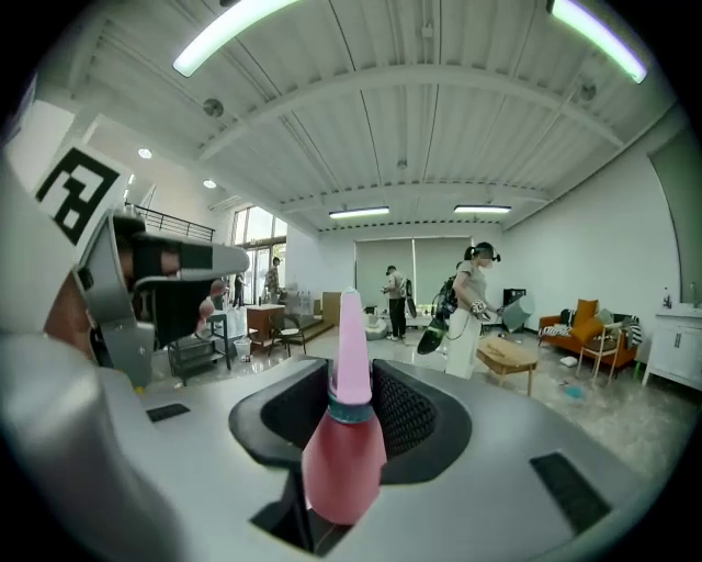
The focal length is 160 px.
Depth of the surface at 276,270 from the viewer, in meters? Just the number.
4.257
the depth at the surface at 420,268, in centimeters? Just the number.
450.7
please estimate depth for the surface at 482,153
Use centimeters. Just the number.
157.9
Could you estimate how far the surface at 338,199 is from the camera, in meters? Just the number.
2.952
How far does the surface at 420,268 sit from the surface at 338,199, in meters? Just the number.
2.976
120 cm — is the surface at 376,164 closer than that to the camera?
no
